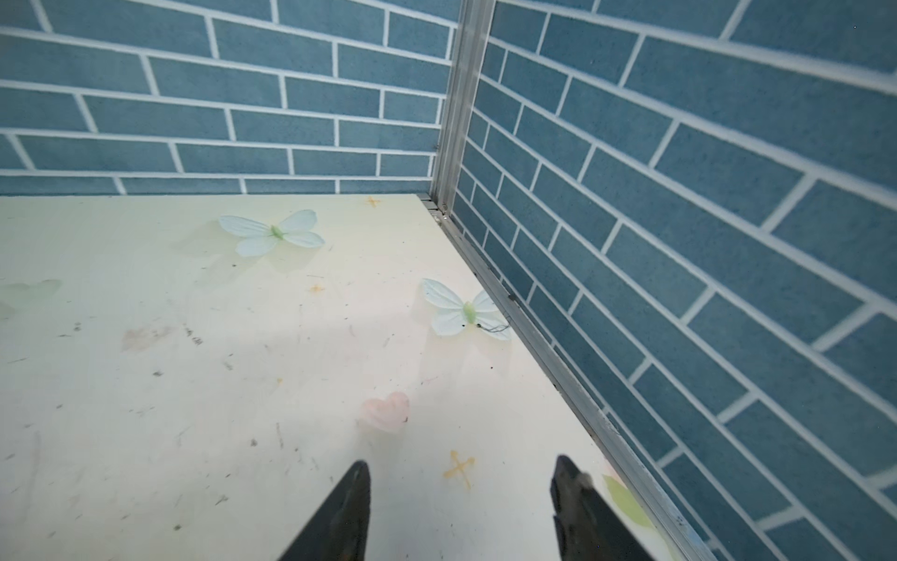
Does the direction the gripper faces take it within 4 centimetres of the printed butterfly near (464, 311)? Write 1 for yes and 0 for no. 0
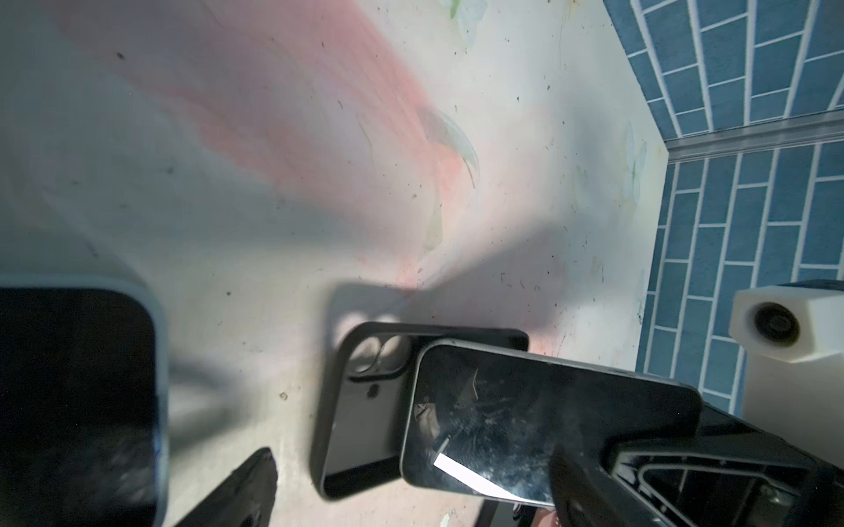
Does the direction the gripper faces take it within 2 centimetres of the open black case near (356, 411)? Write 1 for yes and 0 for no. 0
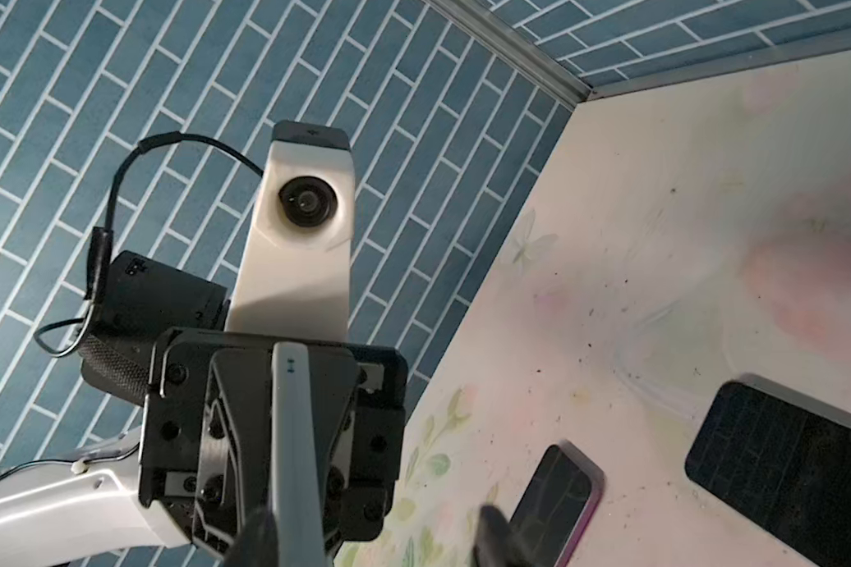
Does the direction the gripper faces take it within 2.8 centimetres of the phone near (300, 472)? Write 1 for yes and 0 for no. 1
